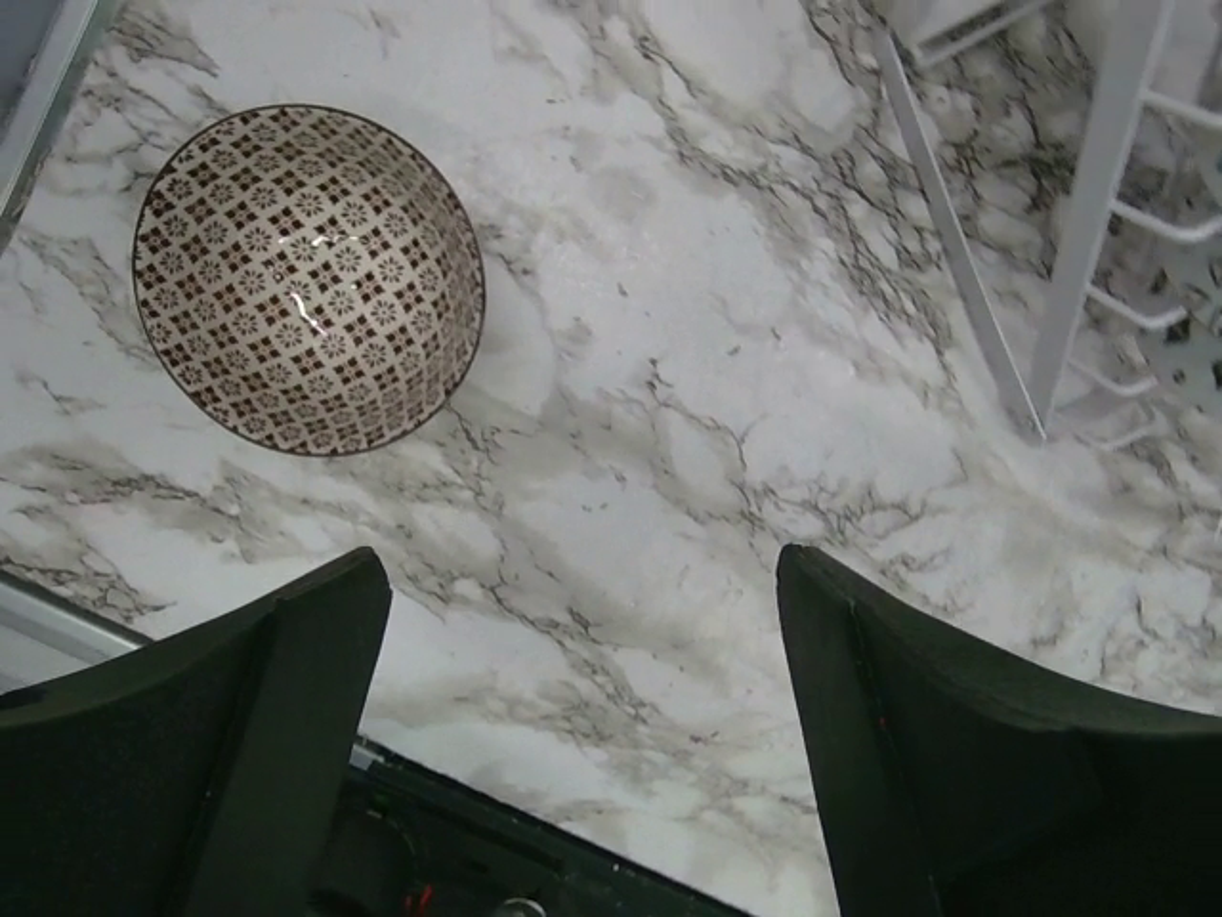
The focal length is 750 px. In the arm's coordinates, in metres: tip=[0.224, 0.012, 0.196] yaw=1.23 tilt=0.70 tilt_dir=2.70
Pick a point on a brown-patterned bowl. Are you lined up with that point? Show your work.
Brown-patterned bowl: at (308, 268)
Spot straight below the gripper: (560, 434)
Gap right in the image ≈ -0.099 m
Gap up in the image ≈ 0.070 m
Image right, in the arm's axes = (cos(yaw), sin(yaw)) = (cos(1.23), sin(1.23)) = (0.334, 0.942)
Image up, in the arm's axes = (-sin(yaw), cos(yaw)) = (-0.942, 0.334)
Move = gap right × image right + gap up × image up = -0.099 × (0.334, 0.942) + 0.070 × (-0.942, 0.334) = (-0.099, -0.070) m
New position = tip + move = (0.224, 0.012) + (-0.099, -0.070) = (0.125, -0.058) m
Length of the move = √((-0.099)² + (-0.070)²) = 0.121 m
Lined up (within 0.02 m)? 0.121 ≥ 0.02, so no
